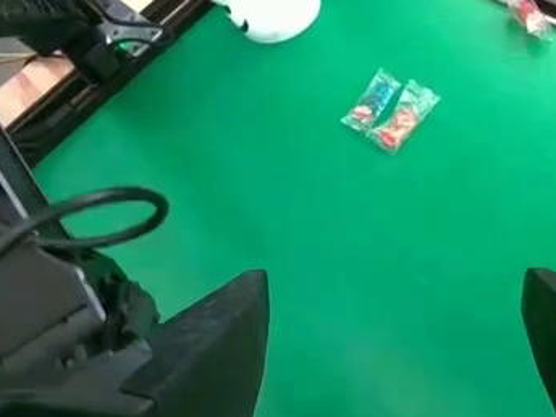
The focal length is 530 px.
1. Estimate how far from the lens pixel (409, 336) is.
I'd estimate 0.442 meters.
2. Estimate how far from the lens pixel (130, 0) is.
I'd estimate 0.805 meters.
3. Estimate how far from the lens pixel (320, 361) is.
I'd estimate 0.462 meters.
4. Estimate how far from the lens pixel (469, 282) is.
I'd estimate 0.443 meters.
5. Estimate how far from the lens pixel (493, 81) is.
I'd estimate 0.524 meters.
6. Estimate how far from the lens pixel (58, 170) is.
I'd estimate 0.700 meters.
